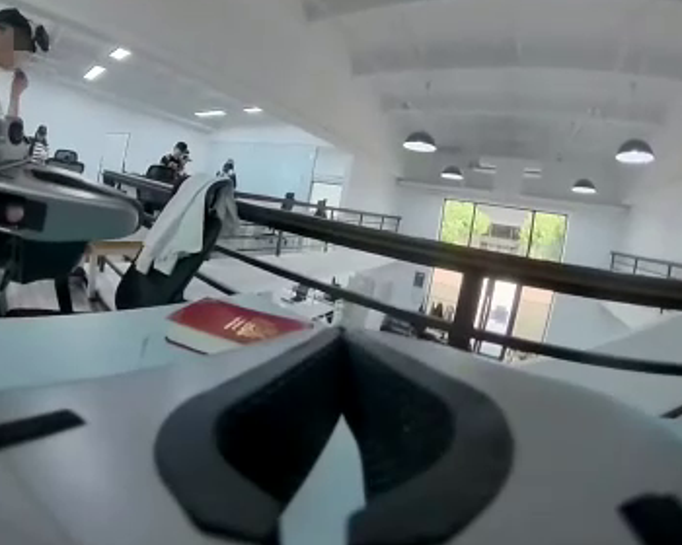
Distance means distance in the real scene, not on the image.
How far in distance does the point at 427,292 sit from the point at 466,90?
432.9 centimetres

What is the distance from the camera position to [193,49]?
7.127 ft

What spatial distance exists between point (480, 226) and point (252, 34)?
503.9cm

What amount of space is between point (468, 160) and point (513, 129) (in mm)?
1092

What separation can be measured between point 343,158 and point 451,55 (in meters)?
2.603

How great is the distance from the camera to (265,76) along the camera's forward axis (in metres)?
3.122

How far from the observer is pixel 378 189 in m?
5.512

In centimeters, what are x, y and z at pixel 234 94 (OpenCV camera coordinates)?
(-126.9, -198.7, 285.6)

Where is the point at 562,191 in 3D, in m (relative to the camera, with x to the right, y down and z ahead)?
(4.285, -1.327, 4.692)

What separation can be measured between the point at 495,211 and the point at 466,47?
307.6 centimetres

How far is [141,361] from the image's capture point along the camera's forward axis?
1.596ft

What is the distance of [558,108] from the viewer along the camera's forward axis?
3.726 meters

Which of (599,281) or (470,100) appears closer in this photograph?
(599,281)

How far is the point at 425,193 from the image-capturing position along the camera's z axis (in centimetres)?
559.0

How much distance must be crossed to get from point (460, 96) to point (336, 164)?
2677 mm

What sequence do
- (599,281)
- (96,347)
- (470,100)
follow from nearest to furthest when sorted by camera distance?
(96,347), (599,281), (470,100)

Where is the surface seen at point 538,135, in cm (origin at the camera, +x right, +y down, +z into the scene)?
(382.6, -242.0, 449.6)

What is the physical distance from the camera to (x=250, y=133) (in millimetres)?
5237

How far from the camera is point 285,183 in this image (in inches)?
200.01

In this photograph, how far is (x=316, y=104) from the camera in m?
4.130

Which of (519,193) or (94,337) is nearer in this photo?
(94,337)

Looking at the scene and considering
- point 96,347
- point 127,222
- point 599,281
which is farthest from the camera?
point 599,281

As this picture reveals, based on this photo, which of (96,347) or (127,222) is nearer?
(127,222)
